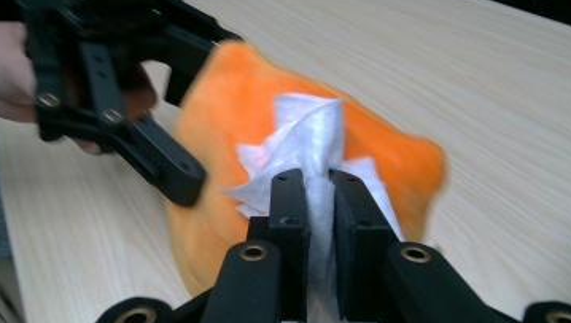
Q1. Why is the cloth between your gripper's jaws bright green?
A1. It's white, not green.

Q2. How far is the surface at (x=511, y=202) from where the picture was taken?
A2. 0.247 metres

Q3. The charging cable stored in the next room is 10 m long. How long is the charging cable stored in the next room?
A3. The charging cable is 10 m long.

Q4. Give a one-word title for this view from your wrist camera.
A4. Wiping

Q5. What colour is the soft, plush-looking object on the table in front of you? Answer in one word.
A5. Orange

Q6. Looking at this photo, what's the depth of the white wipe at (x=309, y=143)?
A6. 0.103 metres

